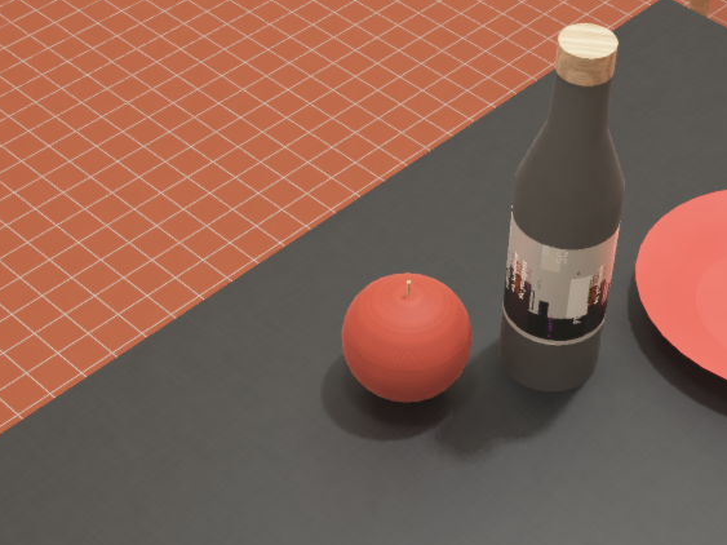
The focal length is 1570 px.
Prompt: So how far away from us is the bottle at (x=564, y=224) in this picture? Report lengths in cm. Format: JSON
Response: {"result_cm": 83.3}

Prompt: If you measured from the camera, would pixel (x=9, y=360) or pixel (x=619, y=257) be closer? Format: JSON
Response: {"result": "pixel (x=619, y=257)"}

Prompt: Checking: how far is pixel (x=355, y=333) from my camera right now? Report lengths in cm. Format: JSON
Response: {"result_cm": 88.6}

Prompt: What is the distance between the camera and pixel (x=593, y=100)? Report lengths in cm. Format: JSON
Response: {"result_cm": 79.5}

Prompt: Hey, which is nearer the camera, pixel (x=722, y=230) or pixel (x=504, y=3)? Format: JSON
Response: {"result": "pixel (x=722, y=230)"}

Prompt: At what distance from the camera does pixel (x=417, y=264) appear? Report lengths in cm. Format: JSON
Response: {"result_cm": 100.3}

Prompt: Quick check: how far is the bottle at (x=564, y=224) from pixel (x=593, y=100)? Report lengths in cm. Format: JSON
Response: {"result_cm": 7.3}

